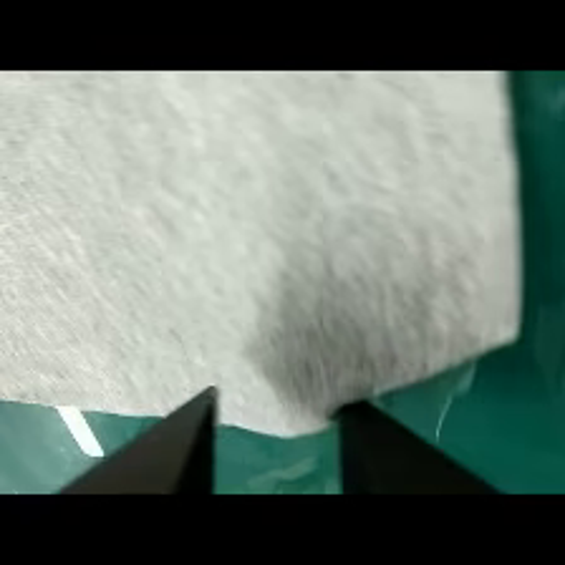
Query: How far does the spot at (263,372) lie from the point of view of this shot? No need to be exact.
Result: Looks like 18 centimetres.
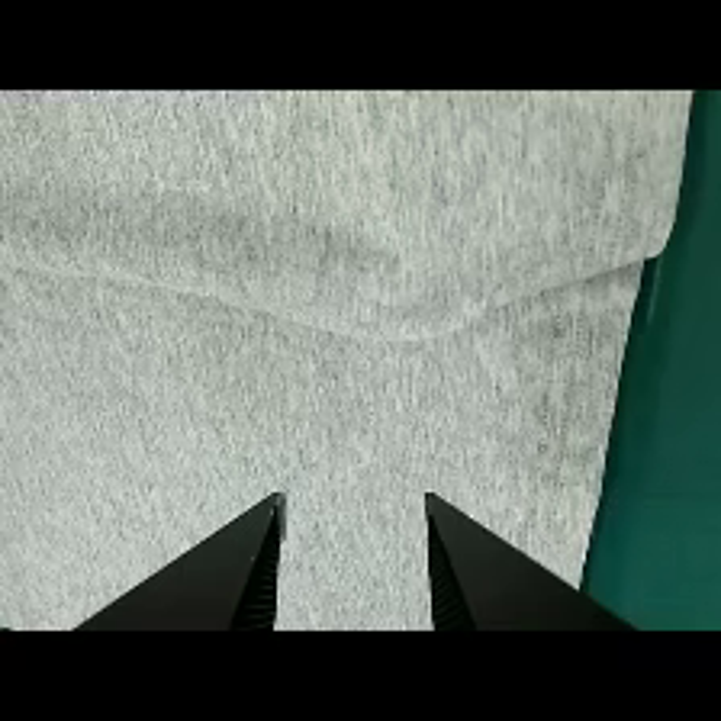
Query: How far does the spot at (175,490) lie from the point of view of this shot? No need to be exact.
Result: Looks like 29 centimetres.
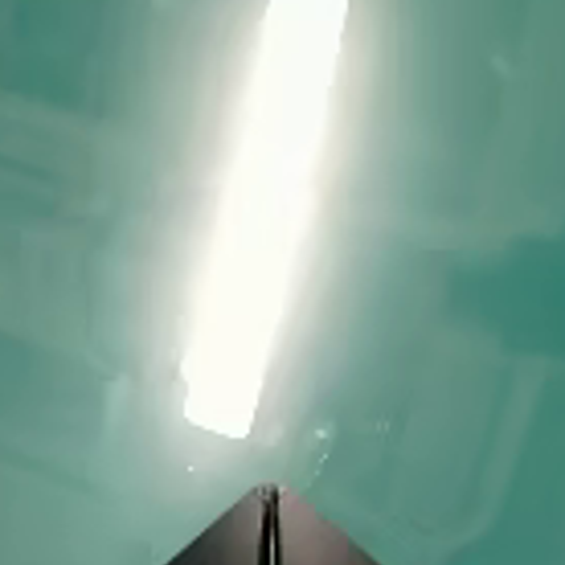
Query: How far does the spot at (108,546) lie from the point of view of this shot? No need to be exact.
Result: Looks like 33 centimetres.
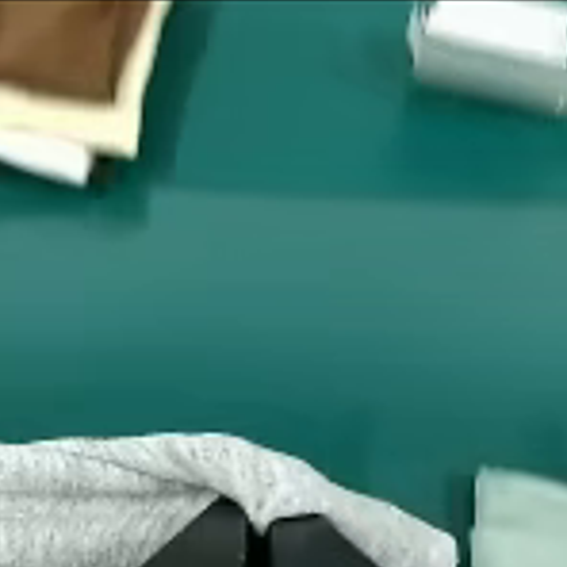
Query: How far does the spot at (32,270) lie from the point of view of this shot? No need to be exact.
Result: Looks like 69 centimetres.
